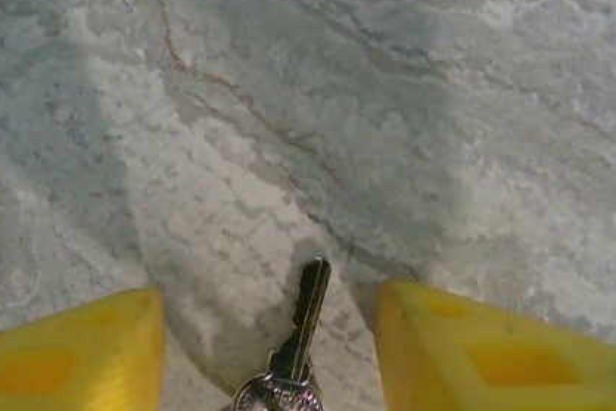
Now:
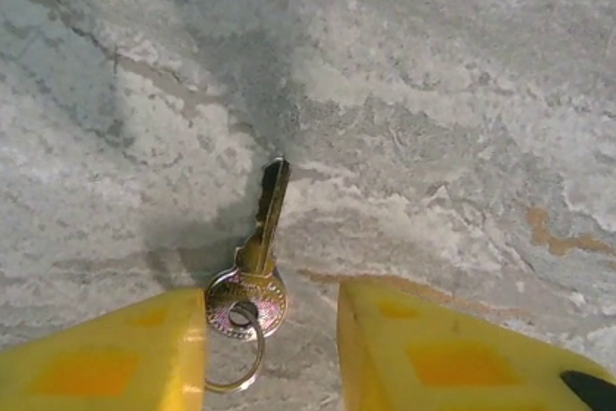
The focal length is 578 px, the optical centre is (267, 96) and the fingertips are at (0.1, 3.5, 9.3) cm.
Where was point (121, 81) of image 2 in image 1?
[353, 273]
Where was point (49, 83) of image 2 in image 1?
[274, 266]
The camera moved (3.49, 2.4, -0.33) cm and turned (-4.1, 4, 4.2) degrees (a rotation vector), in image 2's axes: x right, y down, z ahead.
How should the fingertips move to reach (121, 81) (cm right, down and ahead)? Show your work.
Same point in image 1: (353, 273)
Lens distortion: small
Corrected for the turn = (353, 273) rotated by (4.1, -4, -4.2) degrees = (322, 222)
Shift in x = 322 - 121 = 201 px
Pixels from centre = 322 - 267 = 55 px
Depth = (focal length × move right - pixels from centre × move ahead) / shift = (578 × 3.49 - 55 × (-0.33)) / 201 = (2017.22 - (-18.15)) / 201 = 2035.37 / 201 = 10.1 cm
Right of the camera = (x - centre x) × depth / focal length = (121 - 267) × 10.1 / 578 = -2.6 cm
Down from the camera = (y - centre y) × depth / focal length = (81 - 96) × 10.1 / 578 = -0.3 cm
From the fingertips = (right, down, depth) - fingertips = (-2.6, -0.3, 10.1) - (0.1, 3.5, 9.3) = (-2.7, -3.8, 0.8) cm
Would the fingertips close on that exact spot? no
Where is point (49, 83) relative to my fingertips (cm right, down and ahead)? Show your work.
Same point in image 1: (274, 266)
Lens distortion: small
Corrected for the turn = (274, 266) rotated by (4.1, -4, -4.2) degrees = (245, 223)
Shift in x = 245 - 49 = 196 px
Pixels from centre = 245 - 267 = -22 px
Depth = (focal length × move right - pixels from centre × move ahead) / shift = (578 × 3.49 - (-22) × (-0.33)) / 196 = (2017.22 - 7.26) / 196 = 2009.96 / 196 = 10.3 cm
Right of the camera = (x - centre x) × depth / focal length = (49 - 267) × 10.3 / 578 = -3.9 cm
Down from the camera = (y - centre y) × depth / focal length = (83 - 96) × 10.3 / 578 = -0.2 cm
From the fingertips = (right, down, depth) - fingertips = (-3.9, -0.2, 10.3) - (0.1, 3.5, 9.3) = (-4.0, -3.7, 1.0) cm
Would the fingertips close on that exact spot? no
